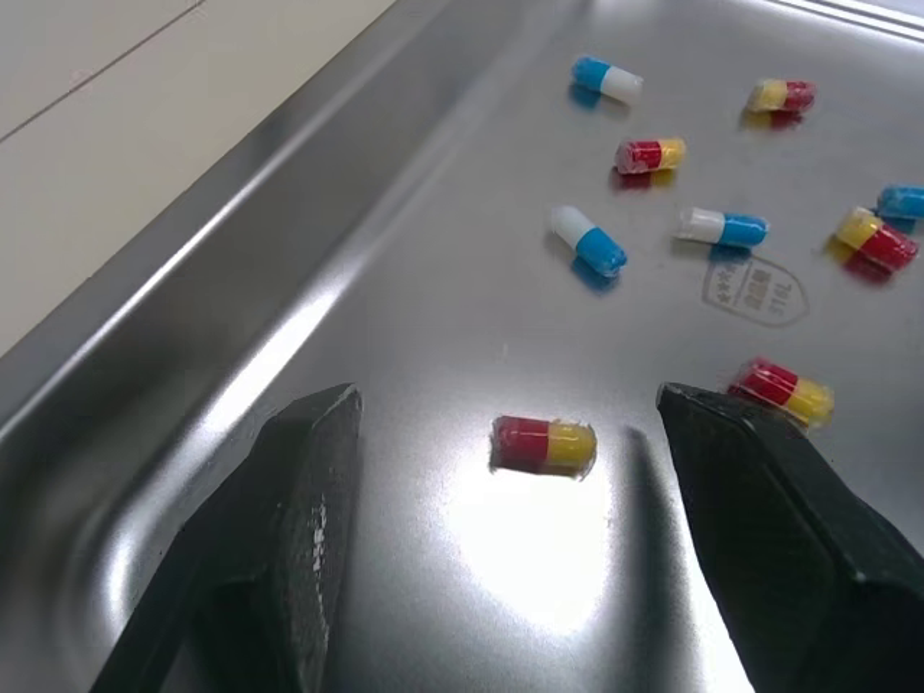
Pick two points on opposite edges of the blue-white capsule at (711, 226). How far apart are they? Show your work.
Actual span ≈ 1.9 cm
Edge pixels: (680, 222), (765, 234)
Span in pixels = √((765 - 680)² + (234 - 222)²) = 86 px
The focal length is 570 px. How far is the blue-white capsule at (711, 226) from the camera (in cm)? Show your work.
Distance = focal length · actual span / span in pixels = 570 · 1.9 / 86 = 12.6 cm
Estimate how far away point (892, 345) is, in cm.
12.5
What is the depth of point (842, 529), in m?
0.061
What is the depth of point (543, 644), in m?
0.091
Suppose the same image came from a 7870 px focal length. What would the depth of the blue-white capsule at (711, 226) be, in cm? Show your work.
Distance = focal length · actual span / span in pixels = 7870 · 1.9 / 86 = 173.9 cm
